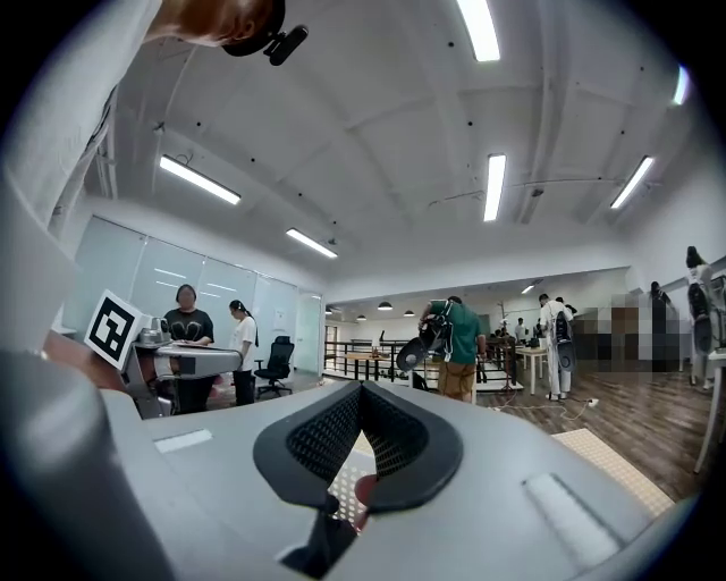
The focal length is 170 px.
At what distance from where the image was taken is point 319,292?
4.652m

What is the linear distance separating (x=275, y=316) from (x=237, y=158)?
3031 millimetres

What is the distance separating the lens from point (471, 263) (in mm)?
3117

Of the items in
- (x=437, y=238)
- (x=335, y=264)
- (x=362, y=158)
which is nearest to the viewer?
(x=362, y=158)

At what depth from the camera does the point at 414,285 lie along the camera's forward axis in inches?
143.86

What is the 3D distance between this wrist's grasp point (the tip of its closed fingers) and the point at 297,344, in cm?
439.6

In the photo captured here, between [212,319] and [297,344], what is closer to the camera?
[212,319]

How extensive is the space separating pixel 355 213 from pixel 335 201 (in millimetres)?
536

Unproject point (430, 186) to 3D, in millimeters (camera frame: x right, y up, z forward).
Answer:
(1175, 1892, 2616)

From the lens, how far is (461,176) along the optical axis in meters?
2.261

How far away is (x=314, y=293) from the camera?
4546 mm

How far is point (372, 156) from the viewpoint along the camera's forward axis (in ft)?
7.059

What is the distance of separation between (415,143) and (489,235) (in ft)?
7.741

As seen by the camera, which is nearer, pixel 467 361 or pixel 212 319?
pixel 467 361

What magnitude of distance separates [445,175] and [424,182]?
36.2 cm

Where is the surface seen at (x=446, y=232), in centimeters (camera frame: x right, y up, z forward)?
(185.5, 139.4, 350.6)

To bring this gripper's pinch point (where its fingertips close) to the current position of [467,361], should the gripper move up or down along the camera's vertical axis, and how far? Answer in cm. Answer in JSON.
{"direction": "down", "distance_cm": 61.3}

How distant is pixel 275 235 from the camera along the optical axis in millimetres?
3627

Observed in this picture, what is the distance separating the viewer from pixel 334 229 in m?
3.847

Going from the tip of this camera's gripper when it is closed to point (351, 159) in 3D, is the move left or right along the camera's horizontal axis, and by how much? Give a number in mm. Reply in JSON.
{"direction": "left", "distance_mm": 184}

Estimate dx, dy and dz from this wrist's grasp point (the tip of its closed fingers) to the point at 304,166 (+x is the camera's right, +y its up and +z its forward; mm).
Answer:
(-925, 2073, 2153)

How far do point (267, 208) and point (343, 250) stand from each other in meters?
2.253

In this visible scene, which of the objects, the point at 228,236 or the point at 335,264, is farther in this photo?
the point at 335,264

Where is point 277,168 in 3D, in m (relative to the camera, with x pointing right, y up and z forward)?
(-1.390, 2.026, 2.227)

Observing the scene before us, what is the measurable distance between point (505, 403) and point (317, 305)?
14.880ft

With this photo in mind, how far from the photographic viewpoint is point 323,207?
3.177 metres

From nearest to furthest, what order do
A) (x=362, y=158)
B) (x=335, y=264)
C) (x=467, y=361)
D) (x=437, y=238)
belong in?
(x=467, y=361) → (x=362, y=158) → (x=437, y=238) → (x=335, y=264)
